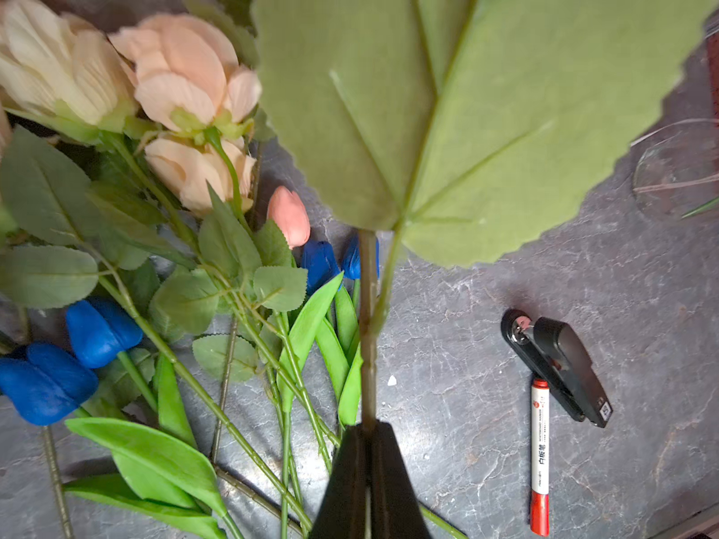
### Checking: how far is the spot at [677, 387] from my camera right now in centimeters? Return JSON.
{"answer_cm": 41.0}

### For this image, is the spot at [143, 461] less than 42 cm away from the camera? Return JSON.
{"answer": true}

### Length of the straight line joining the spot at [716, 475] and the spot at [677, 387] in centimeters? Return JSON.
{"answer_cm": 14.4}

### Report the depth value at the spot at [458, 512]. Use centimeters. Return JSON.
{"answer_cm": 29.6}

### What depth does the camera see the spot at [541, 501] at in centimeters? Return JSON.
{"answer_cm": 31.0}

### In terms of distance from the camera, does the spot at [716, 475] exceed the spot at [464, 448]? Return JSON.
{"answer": true}

